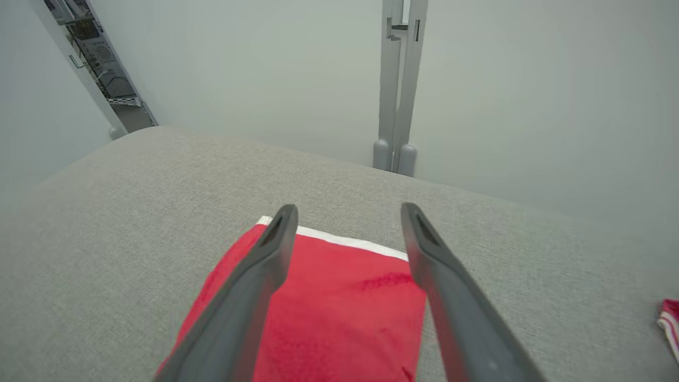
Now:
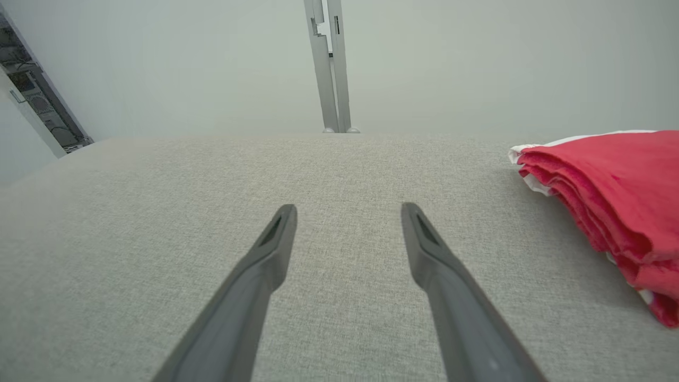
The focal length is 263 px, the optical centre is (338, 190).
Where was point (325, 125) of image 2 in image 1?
[380, 135]
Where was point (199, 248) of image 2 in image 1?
hidden
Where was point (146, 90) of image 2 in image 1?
[199, 66]
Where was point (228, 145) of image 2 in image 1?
[273, 178]
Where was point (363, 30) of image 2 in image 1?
[447, 41]
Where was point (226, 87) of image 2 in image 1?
[279, 77]
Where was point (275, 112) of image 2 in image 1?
[326, 111]
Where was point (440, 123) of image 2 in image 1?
[514, 161]
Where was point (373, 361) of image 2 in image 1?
out of view
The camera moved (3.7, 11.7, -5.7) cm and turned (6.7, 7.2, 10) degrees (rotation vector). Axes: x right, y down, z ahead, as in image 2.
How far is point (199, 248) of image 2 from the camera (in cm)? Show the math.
Same point in image 1: hidden, so can't triangulate
Estimated depth: about 23.5 cm
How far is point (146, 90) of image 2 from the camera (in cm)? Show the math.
Same point in image 1: (199, 66)
Lens distortion: small
With the camera's turn undone = (199, 66) rotated by (-6.7, -7.2, -10) degrees = (143, 123)
Parallax in y = 123 - 90 = 33 px
Pixels from centre = 123 - 190 = -67 px
Depth = (focal length * move down - pixels from centre * move ahead) / parallax = (263 * 11.7 - (-67) * (-5.7)) / 33 = (3077.1 - 381.9) / 33 = 2695.2 / 33 = 81.7 cm
